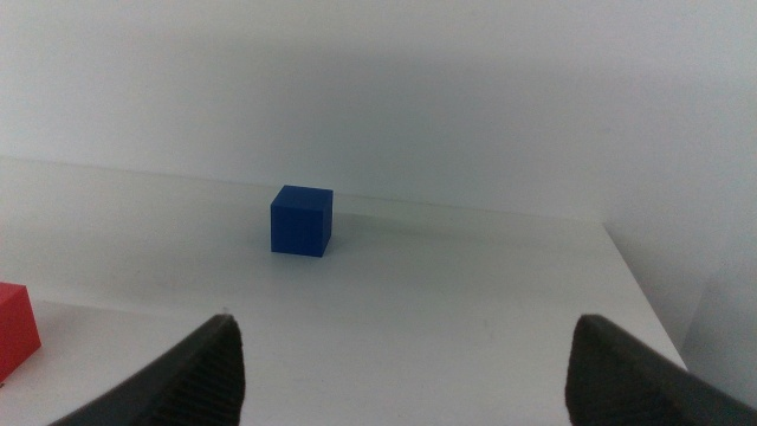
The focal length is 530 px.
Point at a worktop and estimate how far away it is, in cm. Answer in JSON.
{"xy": [473, 309], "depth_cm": 45.7}
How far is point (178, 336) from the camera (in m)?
0.396
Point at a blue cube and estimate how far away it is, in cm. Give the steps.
Position in the image: (302, 221)
Edge pixels: (296, 253), (304, 188)
Size in the image = sqrt((304 - 296)**2 + (253 - 188)**2) = 65 px
Physical size ~ 6.7 cm
Depth = focal length * physical size / size in the image = 530 * 6.7 / 65 = 54.6 cm
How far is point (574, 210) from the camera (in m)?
0.644
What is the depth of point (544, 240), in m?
0.589
